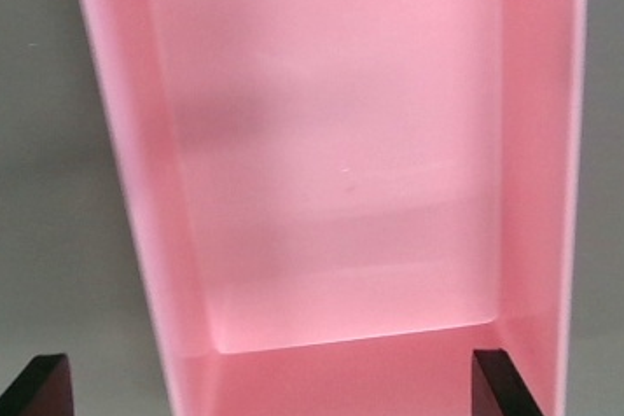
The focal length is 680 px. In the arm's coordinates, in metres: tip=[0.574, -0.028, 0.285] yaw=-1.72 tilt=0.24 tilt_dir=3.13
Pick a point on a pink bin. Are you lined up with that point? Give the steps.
Pink bin: pixel (350, 201)
Where the gripper would land: (278, 54)
Gap right in the image ≈ 0.047 m
Gap up in the image ≈ -0.108 m
Image right, in the arm's axes = (cos(yaw), sin(yaw)) = (cos(-1.72), sin(-1.72)) = (-0.149, -0.989)
Image up, in the arm's axes = (-sin(yaw), cos(yaw)) = (0.989, -0.149)
Move = gap right · image right + gap up · image up = 0.047 · (-0.149, -0.989) + (-0.108) · (0.989, -0.149) = (-0.114, -0.030) m
Goal = tip + move = (0.574, -0.028) + (-0.114, -0.030) = (0.460, -0.058) m
Distance to move = √((-0.114)² + (-0.030)²) = 0.118 m
Lined up (within 0.02 m)? 0.118 ≥ 0.02, so no
